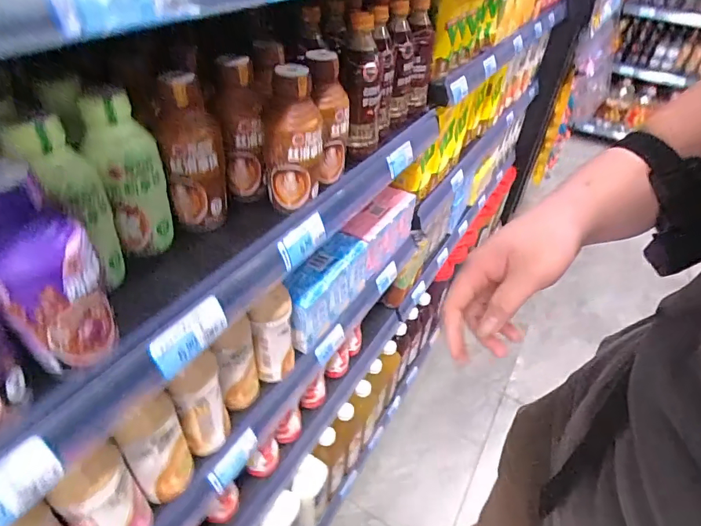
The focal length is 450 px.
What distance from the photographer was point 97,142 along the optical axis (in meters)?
0.378

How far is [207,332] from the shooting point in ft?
1.384

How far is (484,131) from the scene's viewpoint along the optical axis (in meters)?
1.295

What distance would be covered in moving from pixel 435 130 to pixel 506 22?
0.370m

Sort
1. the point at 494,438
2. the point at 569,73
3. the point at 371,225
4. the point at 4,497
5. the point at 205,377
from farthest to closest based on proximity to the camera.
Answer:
the point at 569,73 → the point at 494,438 → the point at 371,225 → the point at 205,377 → the point at 4,497

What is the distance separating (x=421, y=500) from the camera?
1274 mm

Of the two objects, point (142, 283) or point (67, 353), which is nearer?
point (67, 353)

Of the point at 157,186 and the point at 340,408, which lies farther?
the point at 340,408

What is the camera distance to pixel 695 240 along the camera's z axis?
36.0 centimetres

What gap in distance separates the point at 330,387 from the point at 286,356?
1.100ft

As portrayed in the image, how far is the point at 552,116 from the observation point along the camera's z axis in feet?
6.282

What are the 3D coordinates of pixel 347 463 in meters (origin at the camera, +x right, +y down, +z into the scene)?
(-0.007, 0.506, 1.124)

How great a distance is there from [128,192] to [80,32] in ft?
0.662

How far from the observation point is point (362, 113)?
589 mm

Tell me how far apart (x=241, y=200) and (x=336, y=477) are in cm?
78.4

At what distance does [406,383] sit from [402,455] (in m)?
0.215

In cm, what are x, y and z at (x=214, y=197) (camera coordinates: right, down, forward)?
(-14.7, -7.1, 47.9)

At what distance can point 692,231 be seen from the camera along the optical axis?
360mm

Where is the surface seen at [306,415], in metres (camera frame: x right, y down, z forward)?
(-0.087, 0.304, 0.891)

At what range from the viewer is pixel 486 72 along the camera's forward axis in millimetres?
932

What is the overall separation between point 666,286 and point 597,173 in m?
1.747

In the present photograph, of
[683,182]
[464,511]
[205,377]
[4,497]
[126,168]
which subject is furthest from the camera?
[464,511]

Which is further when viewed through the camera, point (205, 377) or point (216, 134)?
point (205, 377)
